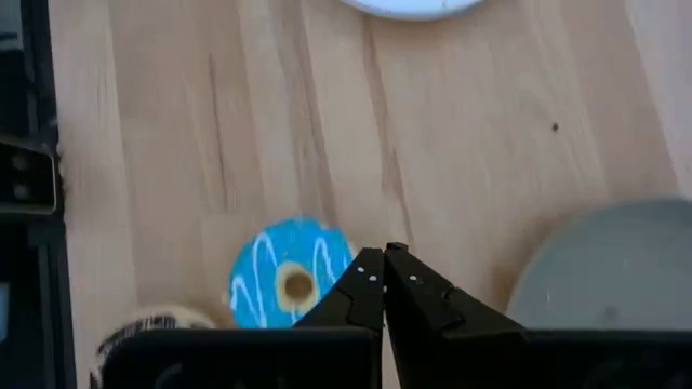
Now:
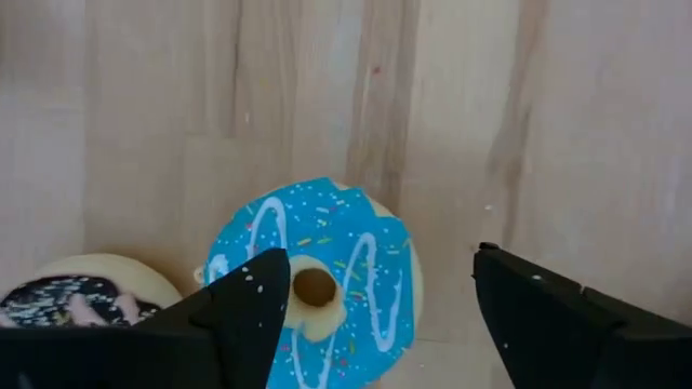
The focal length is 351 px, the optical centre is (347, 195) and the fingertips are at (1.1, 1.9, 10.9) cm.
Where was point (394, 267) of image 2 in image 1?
[339, 253]
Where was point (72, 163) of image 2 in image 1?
[125, 252]
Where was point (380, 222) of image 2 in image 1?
[325, 232]
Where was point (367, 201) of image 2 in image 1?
[316, 223]
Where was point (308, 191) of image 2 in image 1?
[281, 225]
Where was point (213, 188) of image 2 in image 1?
[221, 245]
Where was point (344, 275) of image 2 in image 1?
[312, 267]
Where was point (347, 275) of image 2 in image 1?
[314, 267]
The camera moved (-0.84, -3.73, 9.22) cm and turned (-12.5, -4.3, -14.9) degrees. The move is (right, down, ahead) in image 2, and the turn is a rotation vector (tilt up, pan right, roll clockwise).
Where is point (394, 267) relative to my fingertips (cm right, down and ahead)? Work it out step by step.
In image 1: (339, 253)
Lens distortion: small
With the camera's turn undone = (339, 253) rotated by (12.5, 4.3, 14.9) degrees = (360, 176)
Parallax in y = 176 - 267 = -91 px
Pixels from centre = 176 - 195 = -19 px
Depth = (focal length × move down - pixels from centre × move ahead) / parallax = (351 × (-3.73) - (-19) × 9.22) / (-91) = (-1309.23 - (-175.18)) / (-91) = -1134.05 / (-91) = 12.5 cm
Right of the camera = (x - centre x) × depth / focal length = (394 - 347) × 12.5 / 351 = 1.7 cm
Down from the camera = (y - centre y) × depth / focal length = (267 - 195) × 12.5 / 351 = 2.6 cm
Offset = (right, down, depth) - fingertips = (1.7, 2.6, 12.5) - (1.1, 1.9, 10.9) = (0.6, 0.7, 1.6) cm
Between the fingers? maybe
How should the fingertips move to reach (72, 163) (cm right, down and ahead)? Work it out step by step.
In image 1: (125, 252)
Lens distortion: small
With the camera's turn undone = (125, 252) rotated by (12.5, 4.3, 14.9) degrees = (162, 122)
Parallax in x = 162 - 72 = 90 px
Pixels from centre = 162 - 347 = -185 px
Depth = (focal length × move right - pixels from centre × move ahead) / parallax = (351 × (-0.84) - (-185) × 9.22) / 90 = (-294.84 - (-1705.7)) / 90 = 1410.86 / 90 = 15.7 cm
Right of the camera = (x - centre x) × depth / focal length = (72 - 347) × 15.7 / 351 = -12.3 cm
Down from the camera = (y - centre y) × depth / focal length = (163 - 195) × 15.7 / 351 = -1.4 cm
Offset = (right, down, depth) - fingertips = (-12.3, -1.4, 15.7) - (1.1, 1.9, 10.9) = (-13.4, -3.3, 4.8) cm
Between the fingers? no
